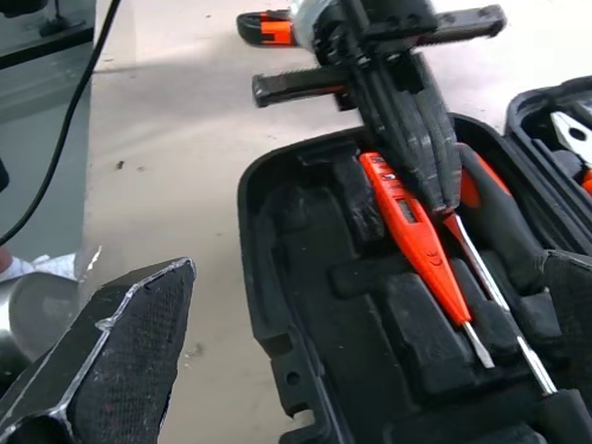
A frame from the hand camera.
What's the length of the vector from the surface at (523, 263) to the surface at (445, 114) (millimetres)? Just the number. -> 71
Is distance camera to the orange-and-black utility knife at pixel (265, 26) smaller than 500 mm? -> yes
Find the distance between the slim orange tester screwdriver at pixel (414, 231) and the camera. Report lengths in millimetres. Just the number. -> 200
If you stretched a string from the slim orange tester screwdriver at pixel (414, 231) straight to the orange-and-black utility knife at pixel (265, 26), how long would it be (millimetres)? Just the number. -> 224
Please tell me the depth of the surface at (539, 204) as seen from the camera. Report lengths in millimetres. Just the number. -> 207
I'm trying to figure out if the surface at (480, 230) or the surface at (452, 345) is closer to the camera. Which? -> surface at (452, 345)
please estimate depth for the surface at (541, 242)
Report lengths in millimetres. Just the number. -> 199
